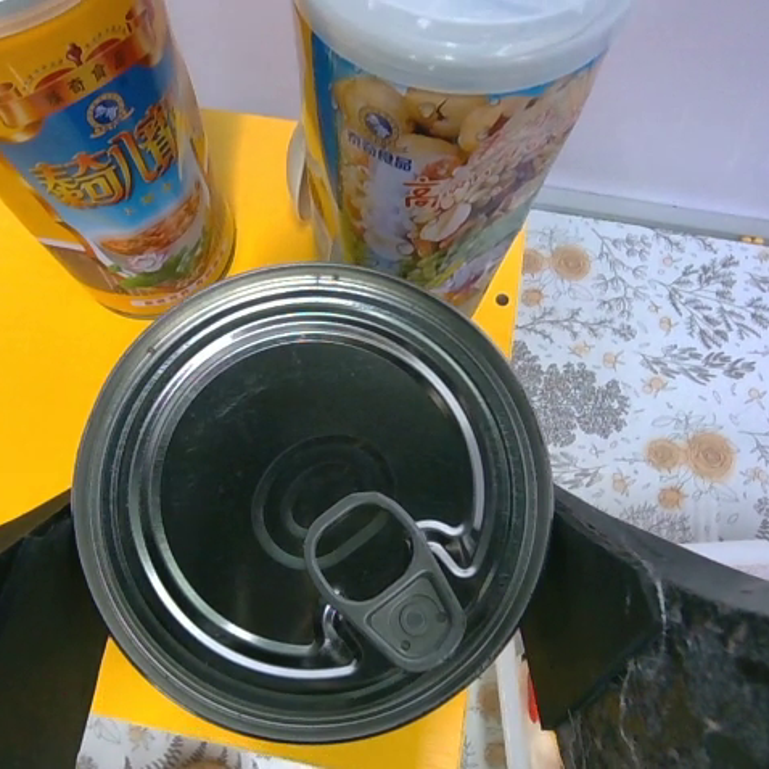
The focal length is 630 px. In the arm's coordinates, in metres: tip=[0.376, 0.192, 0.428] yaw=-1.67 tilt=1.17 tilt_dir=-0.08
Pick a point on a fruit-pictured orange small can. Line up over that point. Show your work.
Fruit-pictured orange small can: pixel (63, 94)
Where the gripper would land: (315, 468)
Gap right in the picture ≈ -0.052 m
Gap up in the picture ≈ 0.073 m
Picture right, in the arm's axes = (cos(yaw), sin(yaw)) = (cos(-1.67), sin(-1.67)) = (-0.099, -0.995)
Picture up, in the arm's axes = (-sin(yaw), cos(yaw)) = (0.995, -0.099)
Move = gap right × picture right + gap up × picture up = -0.052 × (-0.099, -0.995) + 0.073 × (0.995, -0.099) = (0.078, 0.045) m
Target = tip + move = (0.376, 0.192) + (0.078, 0.045) = (0.454, 0.237) m
Length of the move = √(0.078² + 0.045²) = 0.090 m
Lined up to begin with (within 0.02 m)? 0.090 ≥ 0.02, so no
